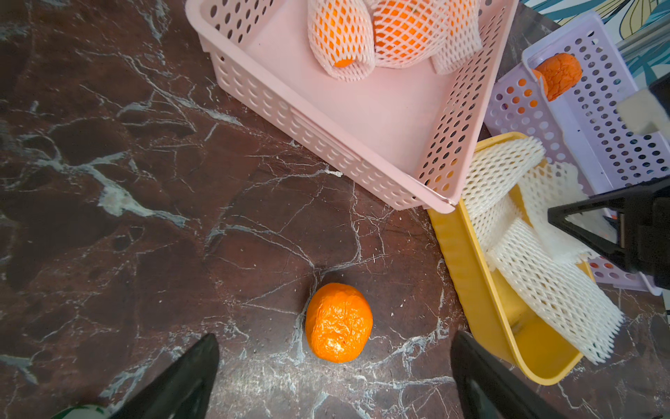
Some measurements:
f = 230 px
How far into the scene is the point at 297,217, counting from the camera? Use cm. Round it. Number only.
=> 25
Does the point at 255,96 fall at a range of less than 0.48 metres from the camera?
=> yes
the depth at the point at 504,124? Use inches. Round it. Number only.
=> 13
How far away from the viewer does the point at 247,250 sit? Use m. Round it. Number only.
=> 0.22
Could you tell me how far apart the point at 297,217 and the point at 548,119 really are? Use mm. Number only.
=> 333
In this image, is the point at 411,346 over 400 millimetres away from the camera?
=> no
